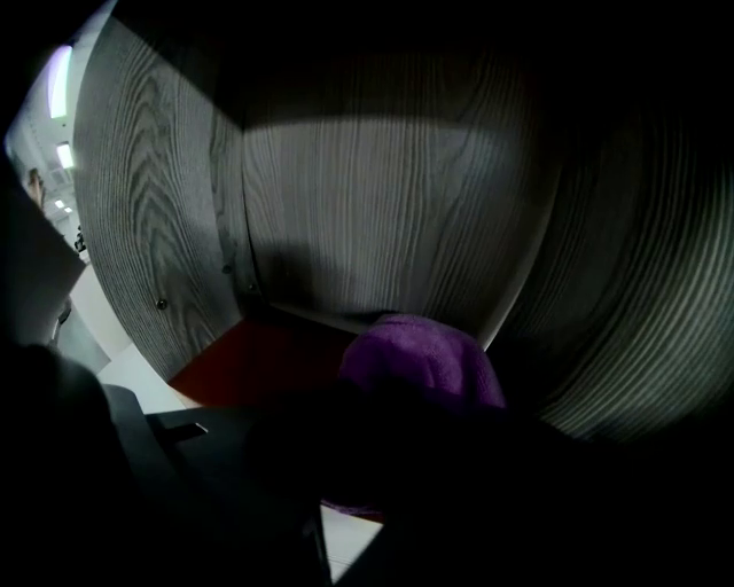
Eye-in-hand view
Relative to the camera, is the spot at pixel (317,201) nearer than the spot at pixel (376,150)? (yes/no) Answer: no
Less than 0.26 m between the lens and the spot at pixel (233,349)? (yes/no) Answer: yes
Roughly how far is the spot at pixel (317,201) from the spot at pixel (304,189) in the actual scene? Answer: 0.014 m
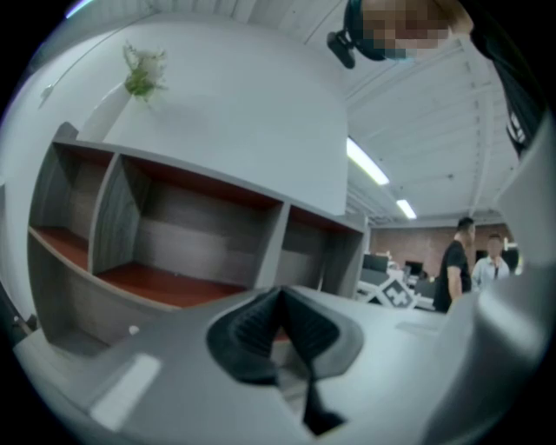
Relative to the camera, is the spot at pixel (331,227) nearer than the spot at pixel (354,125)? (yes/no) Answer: yes
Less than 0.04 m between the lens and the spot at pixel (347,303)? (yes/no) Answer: no
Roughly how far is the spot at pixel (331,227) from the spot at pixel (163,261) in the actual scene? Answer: 0.433 m
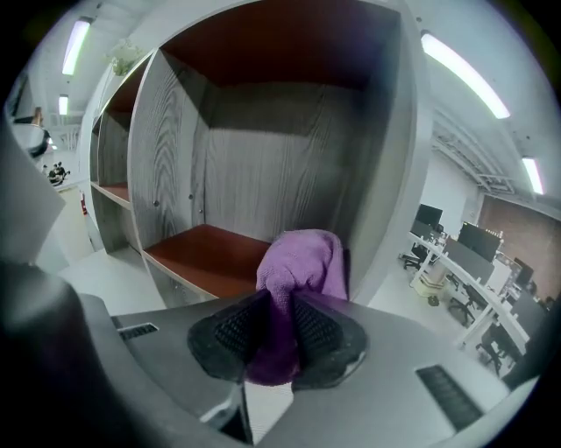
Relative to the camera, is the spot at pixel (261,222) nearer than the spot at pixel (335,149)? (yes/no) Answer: no
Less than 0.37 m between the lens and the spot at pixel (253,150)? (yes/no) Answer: yes
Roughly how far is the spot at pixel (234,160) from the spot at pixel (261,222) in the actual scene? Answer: 0.113 m
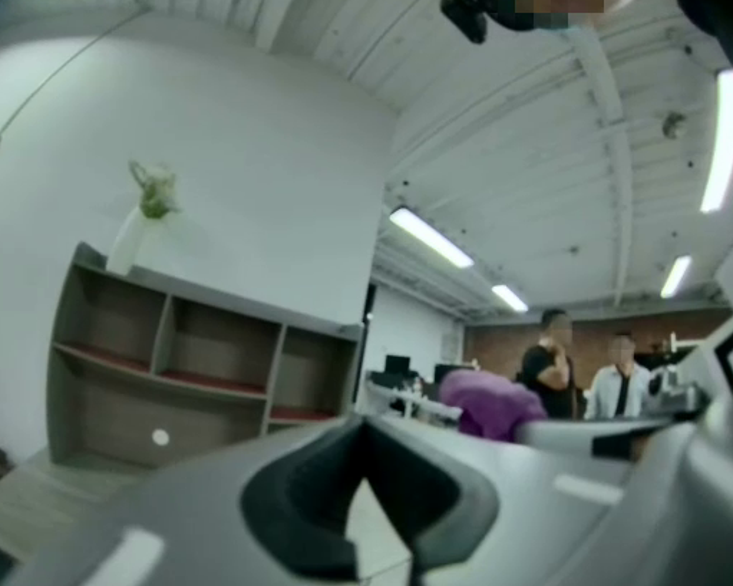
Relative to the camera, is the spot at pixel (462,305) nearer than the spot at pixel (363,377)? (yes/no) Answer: no
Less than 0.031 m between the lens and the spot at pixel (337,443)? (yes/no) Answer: no
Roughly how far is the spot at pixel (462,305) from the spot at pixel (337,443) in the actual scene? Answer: 5.140 m
